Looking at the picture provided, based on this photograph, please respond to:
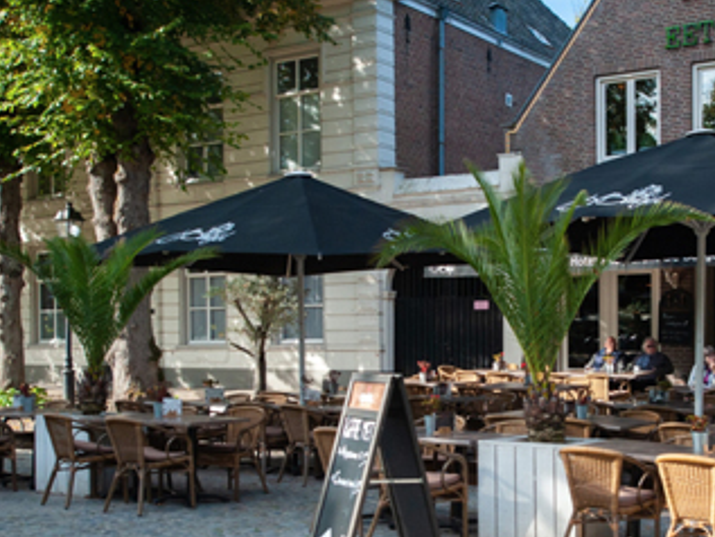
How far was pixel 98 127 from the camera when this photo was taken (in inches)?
604

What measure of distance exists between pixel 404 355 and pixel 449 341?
1.00m

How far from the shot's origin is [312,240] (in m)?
9.62

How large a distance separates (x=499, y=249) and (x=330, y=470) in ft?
7.07

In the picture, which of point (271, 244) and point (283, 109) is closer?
point (271, 244)

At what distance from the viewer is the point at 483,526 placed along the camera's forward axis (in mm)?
7494

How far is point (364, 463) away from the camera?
615 centimetres

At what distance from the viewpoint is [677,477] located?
620 centimetres

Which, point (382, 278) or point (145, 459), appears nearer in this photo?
point (145, 459)

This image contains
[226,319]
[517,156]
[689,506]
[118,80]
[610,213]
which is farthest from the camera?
[226,319]

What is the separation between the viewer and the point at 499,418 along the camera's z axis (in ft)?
28.1

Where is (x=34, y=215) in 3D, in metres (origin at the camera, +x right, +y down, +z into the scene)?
(-7.73, -1.27, 24.99)

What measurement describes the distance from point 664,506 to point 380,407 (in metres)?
2.12

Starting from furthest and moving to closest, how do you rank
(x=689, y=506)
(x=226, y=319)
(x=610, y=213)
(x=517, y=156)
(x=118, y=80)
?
(x=226, y=319) → (x=517, y=156) → (x=118, y=80) → (x=610, y=213) → (x=689, y=506)

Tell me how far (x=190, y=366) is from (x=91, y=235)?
12.9ft

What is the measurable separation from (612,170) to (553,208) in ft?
3.32

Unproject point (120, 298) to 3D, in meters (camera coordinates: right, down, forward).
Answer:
(-2.49, 0.32, 10.92)

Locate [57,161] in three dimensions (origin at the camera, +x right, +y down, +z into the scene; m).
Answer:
(-4.96, -1.77, 17.25)

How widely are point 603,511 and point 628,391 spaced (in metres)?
6.53

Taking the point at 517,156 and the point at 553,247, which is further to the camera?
the point at 517,156

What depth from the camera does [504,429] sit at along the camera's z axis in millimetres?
8442

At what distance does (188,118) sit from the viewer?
50.4 feet

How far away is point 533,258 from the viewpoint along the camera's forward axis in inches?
293
